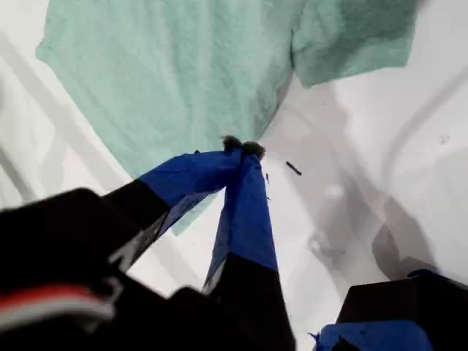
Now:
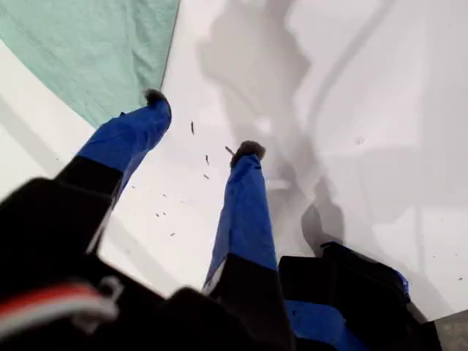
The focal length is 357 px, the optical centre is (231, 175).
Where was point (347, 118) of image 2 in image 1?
[420, 118]
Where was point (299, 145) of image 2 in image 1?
[366, 158]
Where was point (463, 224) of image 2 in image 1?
out of view
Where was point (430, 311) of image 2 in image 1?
out of view
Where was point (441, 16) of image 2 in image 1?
out of view
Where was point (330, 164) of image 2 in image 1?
[404, 173]
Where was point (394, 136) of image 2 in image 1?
out of view
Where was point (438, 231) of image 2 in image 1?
out of view
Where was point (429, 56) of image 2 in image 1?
out of view
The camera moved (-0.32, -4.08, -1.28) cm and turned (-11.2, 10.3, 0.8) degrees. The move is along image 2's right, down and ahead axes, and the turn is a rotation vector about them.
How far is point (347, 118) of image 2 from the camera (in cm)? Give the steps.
In image 1: (420, 118)
Lens distortion: small
With the camera's turn undone = (420, 118) rotated by (11.2, -10.3, -0.8) degrees = (350, 48)
Shift in y = 48 - 118 = -70 px
Pixels from centre = 48 - 175 = -127 px
Depth = (focal length · move down - pixels from centre · move ahead) / shift = (357 · (-4.08) - (-127) · (-1.28)) / (-70) = (-1456.56 - 162.56) / (-70) = -1619.12 / (-70) = 23.1 cm
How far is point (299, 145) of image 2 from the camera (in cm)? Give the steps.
In image 1: (366, 158)
Lens distortion: small
With the camera's turn undone = (366, 158) rotated by (11.2, -10.3, -0.8) degrees = (298, 88)
Shift in y = 88 - 145 = -57 px
Pixels from centre = 88 - 175 = -87 px
Depth = (focal length · move down - pixels from centre · move ahead) / shift = (357 · (-4.08) - (-87) · (-1.28)) / (-57) = (-1456.56 - 111.36) / (-57) = -1567.92 / (-57) = 27.5 cm
